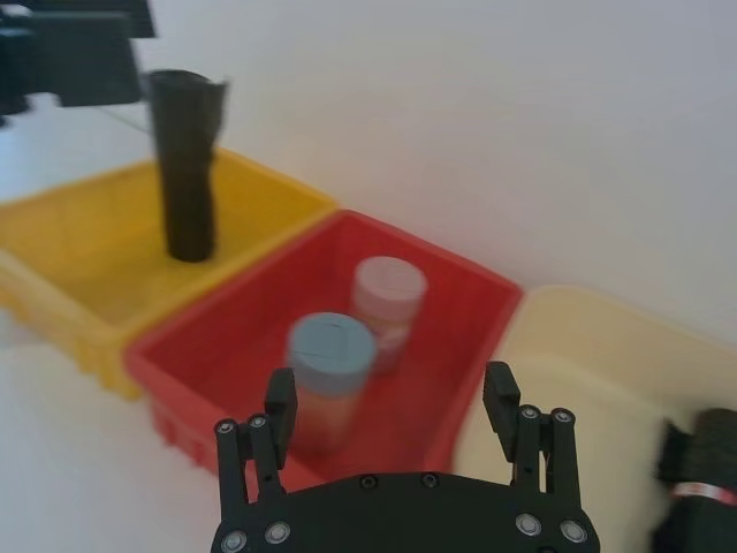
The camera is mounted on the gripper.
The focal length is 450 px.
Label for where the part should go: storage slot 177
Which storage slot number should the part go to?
Slot 177

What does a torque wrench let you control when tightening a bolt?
It lets you control how much turning force is applied to the bolt.

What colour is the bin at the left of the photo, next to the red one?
Yellow

How far is the blue-lidded jar located at <328, 368> from me, looking through this camera (mm)? Leave out the unit.
267

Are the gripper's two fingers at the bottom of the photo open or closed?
Open

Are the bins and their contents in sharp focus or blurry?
The bins and their contents look blurry and out of focus.

